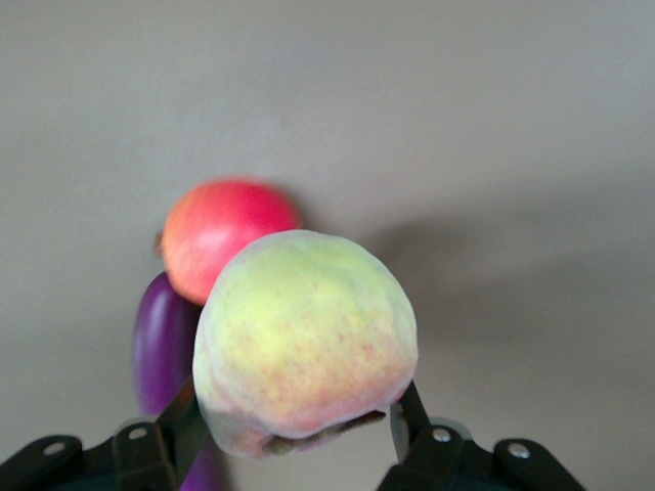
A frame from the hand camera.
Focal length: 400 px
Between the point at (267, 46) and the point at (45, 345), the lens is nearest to the point at (267, 46).
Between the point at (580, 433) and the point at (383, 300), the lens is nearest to the point at (383, 300).
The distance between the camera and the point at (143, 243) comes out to 28.2 cm.
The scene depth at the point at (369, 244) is 27.1 cm.
